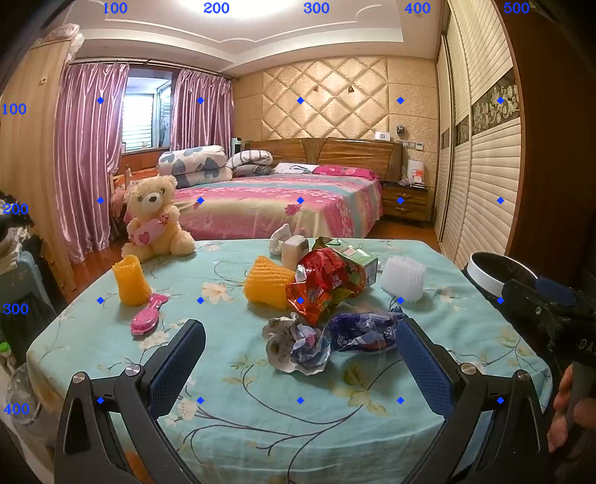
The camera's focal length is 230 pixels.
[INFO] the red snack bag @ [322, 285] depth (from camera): 34.0cm
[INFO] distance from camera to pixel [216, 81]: 261.7cm
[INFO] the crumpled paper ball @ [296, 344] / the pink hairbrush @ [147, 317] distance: 25.5cm
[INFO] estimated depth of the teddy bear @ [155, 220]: 50.8cm
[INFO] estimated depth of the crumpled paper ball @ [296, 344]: 26.4cm
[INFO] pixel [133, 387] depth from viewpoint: 5.4cm
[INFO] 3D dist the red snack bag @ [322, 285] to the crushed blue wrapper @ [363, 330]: 10.0cm
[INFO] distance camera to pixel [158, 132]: 258.7cm
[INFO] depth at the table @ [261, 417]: 20.8cm
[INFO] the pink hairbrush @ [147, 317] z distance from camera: 32.2cm
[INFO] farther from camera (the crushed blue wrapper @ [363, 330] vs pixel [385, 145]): Pixel [385, 145]
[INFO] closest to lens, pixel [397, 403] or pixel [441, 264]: Pixel [397, 403]
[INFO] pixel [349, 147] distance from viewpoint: 249.7cm
